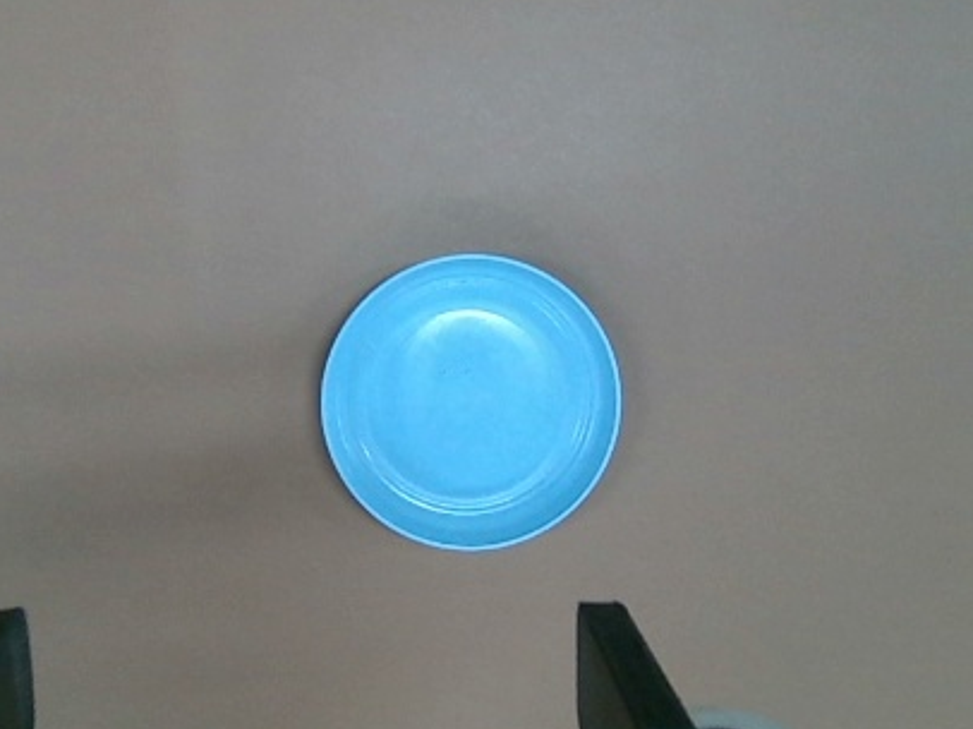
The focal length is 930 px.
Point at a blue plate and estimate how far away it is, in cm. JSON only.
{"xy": [473, 377], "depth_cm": 63.0}
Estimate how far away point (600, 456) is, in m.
0.615
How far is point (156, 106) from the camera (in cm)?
61.9
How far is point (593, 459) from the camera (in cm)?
61.8
